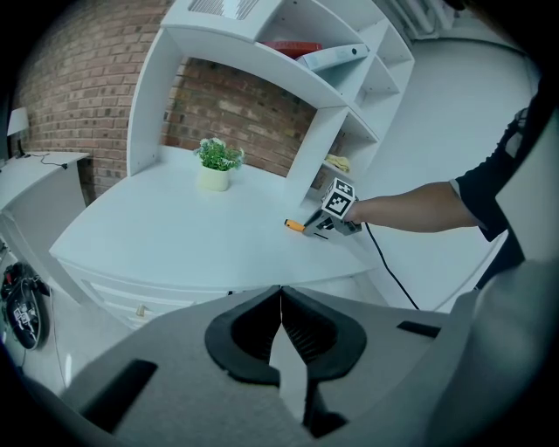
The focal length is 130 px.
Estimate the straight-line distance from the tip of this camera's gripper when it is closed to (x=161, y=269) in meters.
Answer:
0.224

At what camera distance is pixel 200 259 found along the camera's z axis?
8.98 inches

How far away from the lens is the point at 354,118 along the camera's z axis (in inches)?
17.25

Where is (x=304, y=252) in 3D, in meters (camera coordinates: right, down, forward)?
(0.072, 0.093, 0.383)

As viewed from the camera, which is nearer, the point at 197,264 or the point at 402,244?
the point at 197,264

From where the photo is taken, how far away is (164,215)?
26.6 cm

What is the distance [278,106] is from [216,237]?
2.355 ft

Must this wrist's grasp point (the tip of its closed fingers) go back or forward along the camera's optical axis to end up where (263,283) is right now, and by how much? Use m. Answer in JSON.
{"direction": "forward", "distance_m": 0.138}

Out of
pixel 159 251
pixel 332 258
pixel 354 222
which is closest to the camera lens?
pixel 159 251

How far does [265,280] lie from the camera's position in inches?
9.98

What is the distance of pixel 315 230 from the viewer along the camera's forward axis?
417 mm

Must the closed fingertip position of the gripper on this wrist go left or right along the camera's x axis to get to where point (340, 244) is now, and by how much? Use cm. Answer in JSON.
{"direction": "right", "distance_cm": 24.3}

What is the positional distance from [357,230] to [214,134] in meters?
0.769

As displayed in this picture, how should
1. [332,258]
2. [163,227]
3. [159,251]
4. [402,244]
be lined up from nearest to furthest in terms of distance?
1. [159,251]
2. [163,227]
3. [332,258]
4. [402,244]

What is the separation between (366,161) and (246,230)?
69.1 cm

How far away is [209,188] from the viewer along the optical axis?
17.50 inches

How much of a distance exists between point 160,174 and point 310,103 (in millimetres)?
762

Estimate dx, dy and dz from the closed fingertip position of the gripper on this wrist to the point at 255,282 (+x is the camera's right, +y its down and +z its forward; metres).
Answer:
(-0.056, 0.066, 0.132)

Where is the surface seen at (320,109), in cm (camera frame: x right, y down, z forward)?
(20.5, -57.7, 54.3)

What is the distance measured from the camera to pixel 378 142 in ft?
1.743

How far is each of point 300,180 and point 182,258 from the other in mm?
567

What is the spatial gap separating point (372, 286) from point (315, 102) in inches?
35.27

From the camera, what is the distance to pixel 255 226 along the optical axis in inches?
15.33

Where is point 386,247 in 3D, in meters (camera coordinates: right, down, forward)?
(0.703, 0.172, 0.730)

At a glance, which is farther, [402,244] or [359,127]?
[402,244]

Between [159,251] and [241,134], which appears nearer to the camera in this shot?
[159,251]

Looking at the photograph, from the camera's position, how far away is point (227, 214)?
379mm
